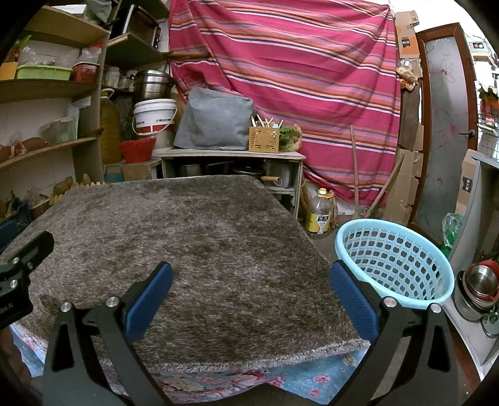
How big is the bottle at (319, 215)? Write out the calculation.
Physical size ≈ 33.6 cm
Opposite edges: (316, 238), (323, 188)
Size in pixels = √((323 − 316)² + (238 − 188)²) = 50 px
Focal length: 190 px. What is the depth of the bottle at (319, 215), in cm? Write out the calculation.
Distance from the camera = focal length × physical size ÷ size in pixels = 190 × 33.6 ÷ 50 = 127.7 cm
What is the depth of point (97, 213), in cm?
36.4
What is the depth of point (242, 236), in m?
0.31
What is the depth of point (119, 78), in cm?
90.5
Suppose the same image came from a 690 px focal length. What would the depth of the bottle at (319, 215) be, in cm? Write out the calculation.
Distance from the camera = focal length × physical size ÷ size in pixels = 690 × 33.6 ÷ 50 = 463.7 cm
